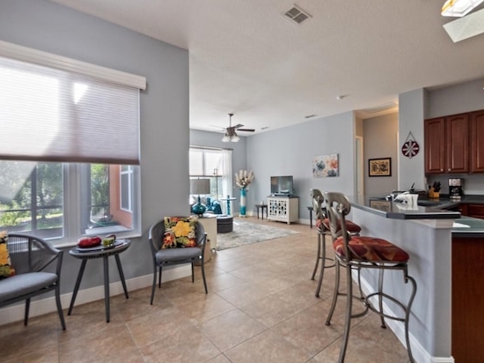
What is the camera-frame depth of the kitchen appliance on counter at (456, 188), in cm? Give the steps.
Edges: (455, 178), (456, 200)
Real span across the view ≈ 39.1 cm
Apparent span = √((456 - 455)² + (200 - 178)²) = 22 px
Focal length ≈ 230 px
Distance = focal length · real span / apparent span = 230 · 39.1 / 22 = 408.8 cm
